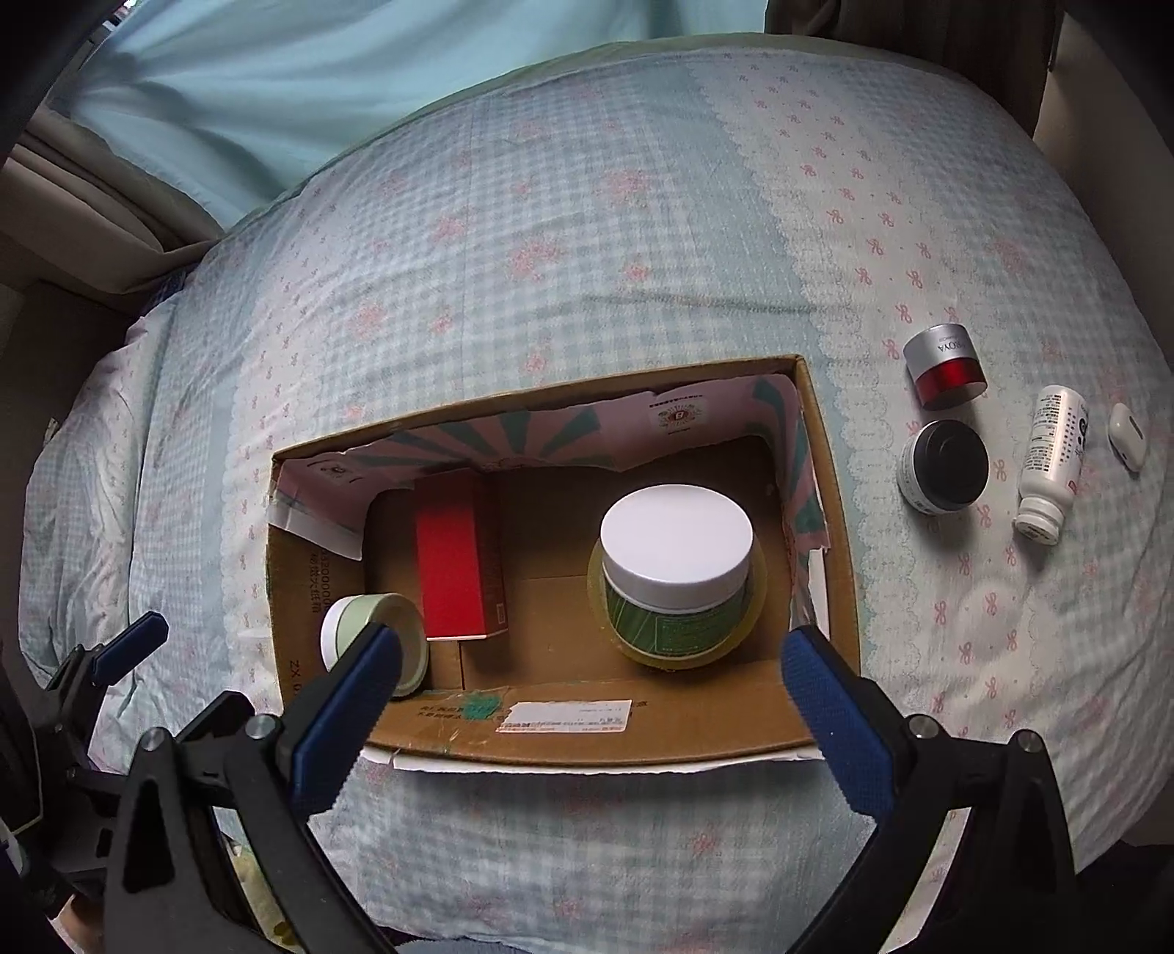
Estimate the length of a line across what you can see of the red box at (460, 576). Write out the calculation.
True size ≈ 10.2 cm
Opposite edges: (451, 471), (466, 639)
Apparent size = √((466 − 451)² + (639 − 471)²) = 169 px
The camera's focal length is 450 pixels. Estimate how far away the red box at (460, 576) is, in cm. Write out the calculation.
Distance = focal length × true size ÷ apparent size = 450 × 10.2 ÷ 169 = 27.2 cm
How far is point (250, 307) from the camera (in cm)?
44.3
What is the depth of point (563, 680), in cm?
27.2
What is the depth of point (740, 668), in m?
0.237
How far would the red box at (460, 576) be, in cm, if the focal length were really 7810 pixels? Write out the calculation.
Distance = focal length × true size ÷ apparent size = 7810 × 10.2 ÷ 169 = 471.4 cm
